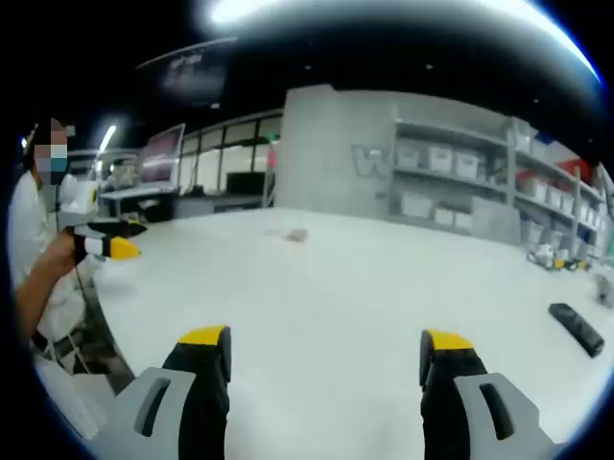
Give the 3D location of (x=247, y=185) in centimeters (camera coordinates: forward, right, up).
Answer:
(324.0, -121.8, 89.1)

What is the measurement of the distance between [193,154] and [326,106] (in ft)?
12.194

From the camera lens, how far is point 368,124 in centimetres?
244.8

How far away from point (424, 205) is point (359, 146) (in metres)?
1.186

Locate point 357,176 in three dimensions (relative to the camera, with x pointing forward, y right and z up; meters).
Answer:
(2.616, 0.508, 0.818)

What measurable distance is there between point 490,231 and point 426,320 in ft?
5.019

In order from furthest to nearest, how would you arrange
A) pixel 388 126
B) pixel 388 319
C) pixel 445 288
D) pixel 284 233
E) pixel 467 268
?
pixel 388 126 > pixel 284 233 > pixel 467 268 > pixel 445 288 > pixel 388 319

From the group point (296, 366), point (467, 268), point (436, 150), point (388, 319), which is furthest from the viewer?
point (436, 150)

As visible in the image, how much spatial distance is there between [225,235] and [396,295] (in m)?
0.483

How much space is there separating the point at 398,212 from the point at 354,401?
246.5 cm

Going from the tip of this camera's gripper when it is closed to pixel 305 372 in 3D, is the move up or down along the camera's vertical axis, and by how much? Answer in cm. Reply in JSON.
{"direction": "down", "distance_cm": 5.5}

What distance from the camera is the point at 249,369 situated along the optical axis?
5.27 inches

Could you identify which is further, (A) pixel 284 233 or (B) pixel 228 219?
(B) pixel 228 219

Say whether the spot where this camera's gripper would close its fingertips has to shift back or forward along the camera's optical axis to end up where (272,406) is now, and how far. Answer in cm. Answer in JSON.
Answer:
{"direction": "back", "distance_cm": 2.6}

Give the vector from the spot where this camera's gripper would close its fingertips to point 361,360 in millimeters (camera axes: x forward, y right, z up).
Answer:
(29, 26, -56)

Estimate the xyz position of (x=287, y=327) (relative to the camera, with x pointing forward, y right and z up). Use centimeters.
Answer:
(20.0, -3.4, -9.5)

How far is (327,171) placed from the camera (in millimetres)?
2755

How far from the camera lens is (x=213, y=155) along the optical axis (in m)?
4.053

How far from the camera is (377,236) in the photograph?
71.8 centimetres

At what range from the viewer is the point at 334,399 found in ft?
0.373

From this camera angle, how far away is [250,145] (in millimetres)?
3696

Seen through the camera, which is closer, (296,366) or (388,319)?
(296,366)

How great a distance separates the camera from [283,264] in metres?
0.377

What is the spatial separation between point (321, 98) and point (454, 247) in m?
3.005

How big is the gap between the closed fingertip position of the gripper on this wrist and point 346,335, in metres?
0.082

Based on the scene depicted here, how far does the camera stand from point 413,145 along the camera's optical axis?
2157mm
